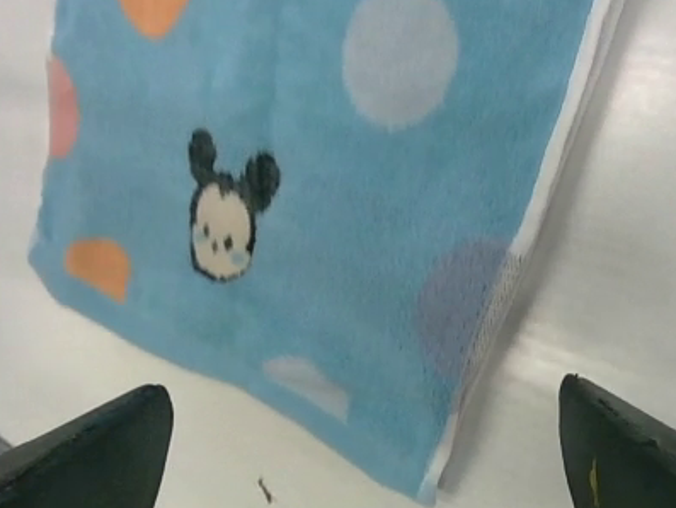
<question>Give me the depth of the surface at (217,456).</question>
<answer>~30.8 cm</answer>
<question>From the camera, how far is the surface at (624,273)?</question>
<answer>~19.2 cm</answer>
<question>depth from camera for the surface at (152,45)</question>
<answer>~29.9 cm</answer>
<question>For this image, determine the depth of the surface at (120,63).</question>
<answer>~31.3 cm</answer>
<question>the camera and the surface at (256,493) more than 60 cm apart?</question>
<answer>No</answer>
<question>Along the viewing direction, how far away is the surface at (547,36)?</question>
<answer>~19.9 cm</answer>
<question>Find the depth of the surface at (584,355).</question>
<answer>~20.1 cm</answer>
